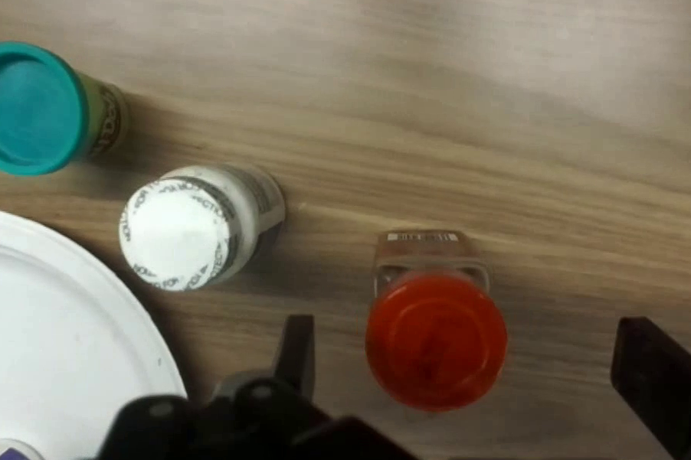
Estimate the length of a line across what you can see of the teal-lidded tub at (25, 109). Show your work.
Physical size ≈ 5.1 cm
Edge pixels: (5, 172), (65, 61)
Size in the image = √((65 - 5)² + (172 - 61)²) = 126 px
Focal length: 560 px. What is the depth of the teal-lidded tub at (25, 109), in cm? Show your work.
Distance = focal length · physical size / size in the image = 560 · 5.1 / 126 = 22.7 cm
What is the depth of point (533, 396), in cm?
28.3
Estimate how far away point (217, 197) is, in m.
0.193
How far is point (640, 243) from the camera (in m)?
0.264
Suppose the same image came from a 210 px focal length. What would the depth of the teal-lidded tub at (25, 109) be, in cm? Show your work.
Distance = focal length · physical size / size in the image = 210 · 5.1 / 126 = 8.5 cm
